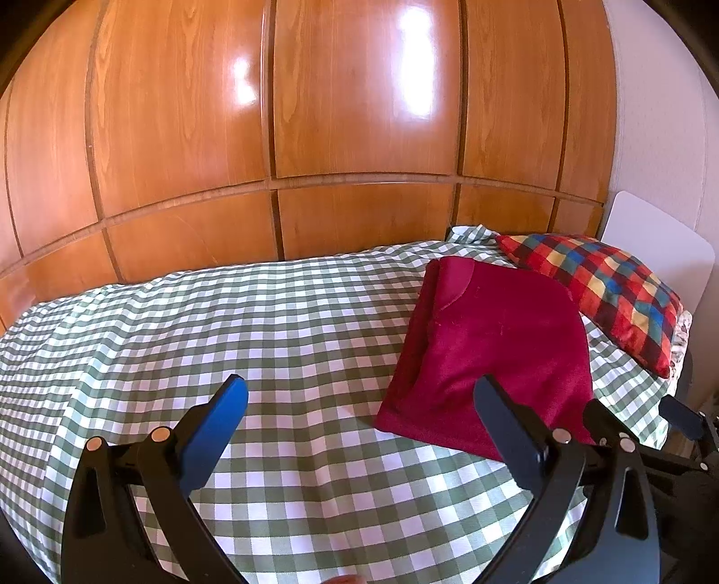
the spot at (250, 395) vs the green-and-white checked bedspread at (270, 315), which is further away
the green-and-white checked bedspread at (270, 315)
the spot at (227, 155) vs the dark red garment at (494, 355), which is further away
the spot at (227, 155)
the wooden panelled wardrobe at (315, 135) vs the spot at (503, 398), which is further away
the wooden panelled wardrobe at (315, 135)
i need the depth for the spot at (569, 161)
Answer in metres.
~0.556 metres
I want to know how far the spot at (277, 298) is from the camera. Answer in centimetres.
~37.8 centimetres
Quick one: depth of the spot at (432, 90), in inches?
~16.2 inches
